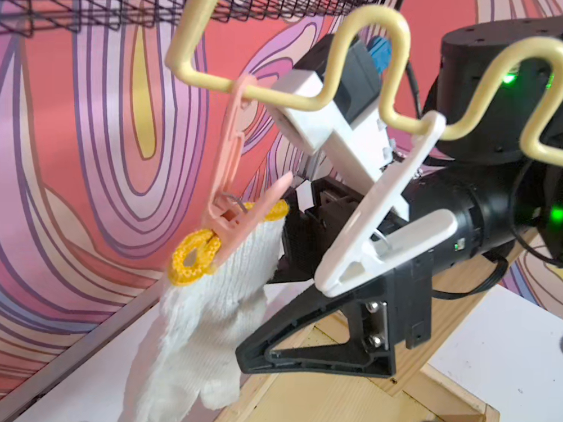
Q: Distance from camera to the spot at column 199, row 391: does it exceed 0.091 m? Answer yes or no.
A: Yes
Q: Find the distance between the spot at column 129, row 167 and the camera. Use a full sentence.
A: The camera sees the spot at column 129, row 167 at a depth of 0.399 m.
Q: What's the z-distance of the spot at column 504, row 288 from the camera? Use a full sentence.
A: Relative to the camera, the spot at column 504, row 288 sits at a depth of 0.692 m.
Q: distance from camera to the spot at column 367, row 354? Use a full sentence.
A: From the lens, the spot at column 367, row 354 is about 0.203 m away.
Q: Let me know the depth of the spot at column 353, row 346. Use a full sentence.
A: The spot at column 353, row 346 appears at a camera distance of 0.206 m.
Q: which is deeper the spot at column 421, row 9 or the spot at column 63, row 181
Use a full sentence.
A: Out of the spot at column 421, row 9 and the spot at column 63, row 181, the one further from the camera is the spot at column 421, row 9.
Q: Between the spot at column 199, row 391 and the spot at column 353, row 346, what's the distance? Use a full sentence.
A: From the spot at column 199, row 391 to the spot at column 353, row 346 it is 0.091 m.
Q: Checking: how far is the spot at column 367, row 354 from the spot at column 421, row 9? Use a full sentence.
A: The direct distance between the spot at column 367, row 354 and the spot at column 421, row 9 works out to 0.612 m.
